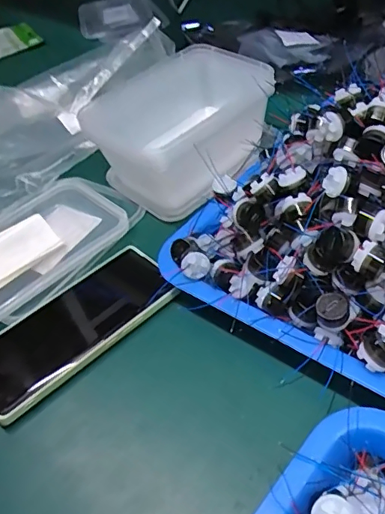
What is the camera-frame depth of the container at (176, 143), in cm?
49.9
